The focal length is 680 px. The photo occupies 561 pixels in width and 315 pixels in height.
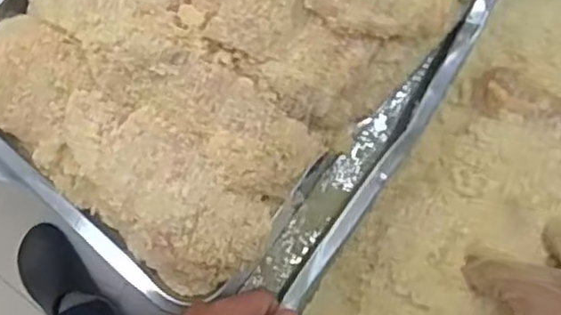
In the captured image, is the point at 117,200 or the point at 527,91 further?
the point at 527,91

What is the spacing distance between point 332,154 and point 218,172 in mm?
89

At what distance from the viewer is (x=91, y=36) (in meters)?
0.470

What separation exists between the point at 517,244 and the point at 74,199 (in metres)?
0.299

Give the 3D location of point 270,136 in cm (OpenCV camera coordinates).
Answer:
(-0.8, -1.4, 45.4)

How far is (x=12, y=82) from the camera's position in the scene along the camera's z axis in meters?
0.469

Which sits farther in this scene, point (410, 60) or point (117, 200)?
point (410, 60)

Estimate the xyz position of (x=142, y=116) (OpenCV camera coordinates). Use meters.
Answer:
(-0.092, -0.027, 0.450)

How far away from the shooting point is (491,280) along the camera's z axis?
0.496m

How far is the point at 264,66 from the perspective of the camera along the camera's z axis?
0.464m

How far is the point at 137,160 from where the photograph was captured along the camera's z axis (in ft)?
1.457

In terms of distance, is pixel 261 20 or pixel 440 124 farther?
pixel 440 124

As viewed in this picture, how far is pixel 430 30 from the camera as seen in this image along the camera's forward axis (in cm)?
48.8

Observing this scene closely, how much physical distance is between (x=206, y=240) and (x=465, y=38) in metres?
0.229

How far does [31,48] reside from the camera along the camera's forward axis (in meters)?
0.471

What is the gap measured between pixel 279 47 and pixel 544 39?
21.6 centimetres

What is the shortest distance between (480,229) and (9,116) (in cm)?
33.7

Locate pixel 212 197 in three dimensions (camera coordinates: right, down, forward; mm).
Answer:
(-45, 25, 450)

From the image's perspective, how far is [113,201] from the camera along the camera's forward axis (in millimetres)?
450

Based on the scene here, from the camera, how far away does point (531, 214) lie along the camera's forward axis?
50.6cm

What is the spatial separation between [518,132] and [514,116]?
1.2 centimetres
